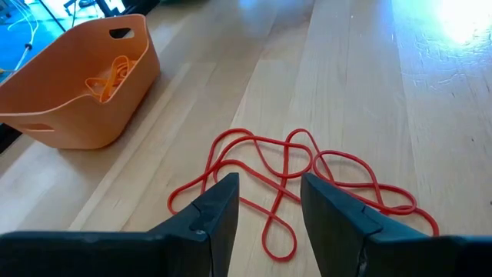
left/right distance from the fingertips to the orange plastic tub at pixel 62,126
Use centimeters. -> left 15.6 centimeters
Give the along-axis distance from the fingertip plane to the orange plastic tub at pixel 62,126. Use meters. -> approx. 0.089 meters
